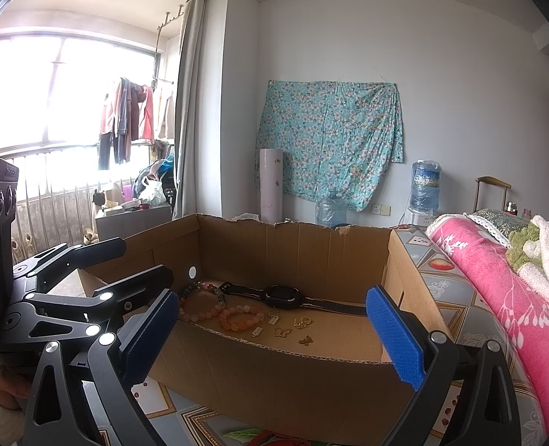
pixel (329, 92) observed depth: 1.85 metres
pixel (252, 272) distance from viewpoint: 0.34 metres
3D dist pixel (252, 272) to pixel (190, 379): 0.21 metres
camera-to-pixel (190, 379) distance: 0.13 metres
estimated depth of pixel (239, 426): 0.13 metres
range to pixel (349, 132): 1.87 metres
pixel (359, 127) range from camera: 1.83 metres
pixel (391, 111) depth estimate: 1.66 metres
